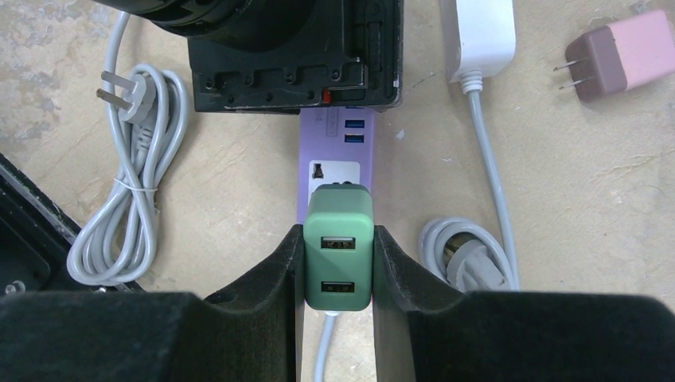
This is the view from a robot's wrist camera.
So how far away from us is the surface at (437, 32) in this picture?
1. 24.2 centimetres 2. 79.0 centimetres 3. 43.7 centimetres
1
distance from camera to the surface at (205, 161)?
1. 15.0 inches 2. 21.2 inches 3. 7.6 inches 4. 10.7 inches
4
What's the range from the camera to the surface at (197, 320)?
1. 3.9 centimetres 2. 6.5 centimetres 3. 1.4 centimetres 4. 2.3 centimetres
1
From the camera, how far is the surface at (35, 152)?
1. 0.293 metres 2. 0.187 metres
1
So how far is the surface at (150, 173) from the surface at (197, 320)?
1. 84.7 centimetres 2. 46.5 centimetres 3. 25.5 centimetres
3
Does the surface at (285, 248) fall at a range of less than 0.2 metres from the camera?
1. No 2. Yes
2
